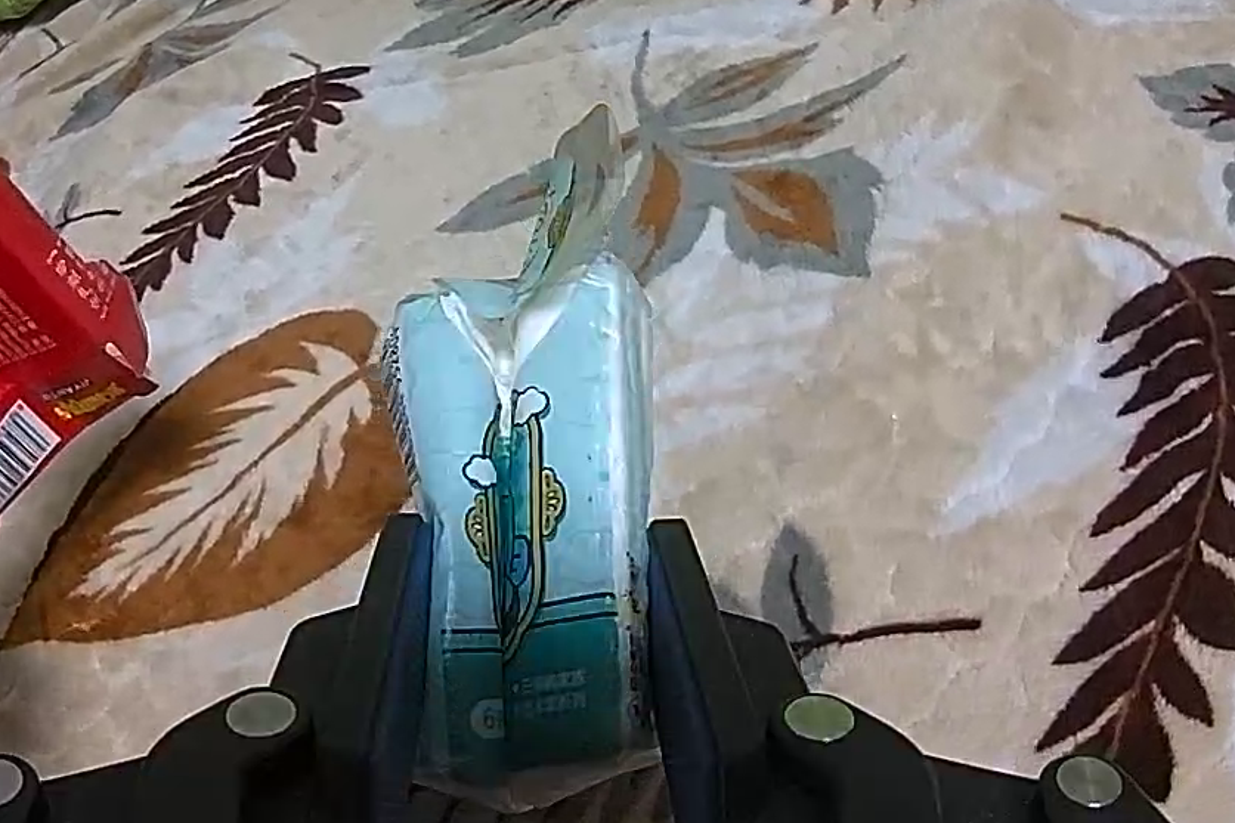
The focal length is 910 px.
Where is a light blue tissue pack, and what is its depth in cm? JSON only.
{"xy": [514, 383], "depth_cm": 12.3}
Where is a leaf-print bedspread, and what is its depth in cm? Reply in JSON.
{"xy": [1188, 303], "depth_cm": 20.4}
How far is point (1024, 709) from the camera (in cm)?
15.3
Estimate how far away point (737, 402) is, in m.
0.233
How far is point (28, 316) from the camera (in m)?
0.184
